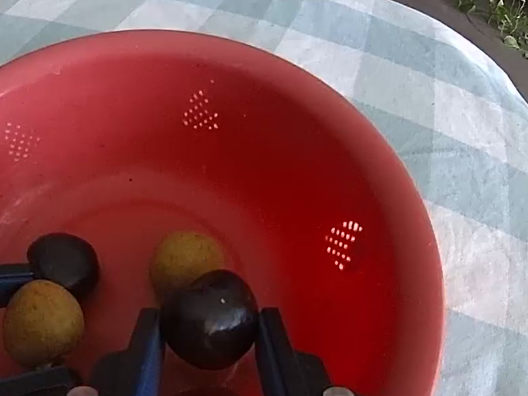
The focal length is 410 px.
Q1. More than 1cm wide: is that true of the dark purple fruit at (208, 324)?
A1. Yes

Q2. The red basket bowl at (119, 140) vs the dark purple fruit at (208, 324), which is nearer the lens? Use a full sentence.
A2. Out of the red basket bowl at (119, 140) and the dark purple fruit at (208, 324), closest to the camera is the dark purple fruit.

